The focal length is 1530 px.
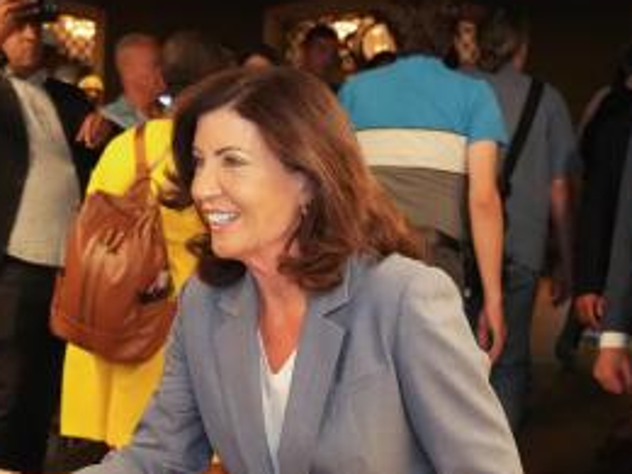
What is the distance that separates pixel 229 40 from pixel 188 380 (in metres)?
18.1

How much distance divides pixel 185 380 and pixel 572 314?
4998 millimetres

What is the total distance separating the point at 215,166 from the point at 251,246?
116 millimetres

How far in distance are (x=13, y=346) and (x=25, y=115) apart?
2.42ft

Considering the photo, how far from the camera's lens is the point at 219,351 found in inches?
80.3

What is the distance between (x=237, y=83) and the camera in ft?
6.63

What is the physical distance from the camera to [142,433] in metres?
2.18

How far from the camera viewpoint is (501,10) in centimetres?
519

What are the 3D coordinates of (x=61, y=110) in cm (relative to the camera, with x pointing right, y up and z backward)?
(-85, 42, -508)

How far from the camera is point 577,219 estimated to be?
5382 millimetres

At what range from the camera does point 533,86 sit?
5.14m

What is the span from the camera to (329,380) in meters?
1.93

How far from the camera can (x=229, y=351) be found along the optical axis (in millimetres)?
2030

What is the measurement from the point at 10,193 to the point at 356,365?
3036 millimetres

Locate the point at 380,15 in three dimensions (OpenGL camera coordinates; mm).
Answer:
(195, 679, -4769)

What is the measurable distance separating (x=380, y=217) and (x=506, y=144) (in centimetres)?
265

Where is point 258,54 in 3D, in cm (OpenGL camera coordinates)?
(-21, 66, -559)

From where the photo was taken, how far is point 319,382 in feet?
6.34
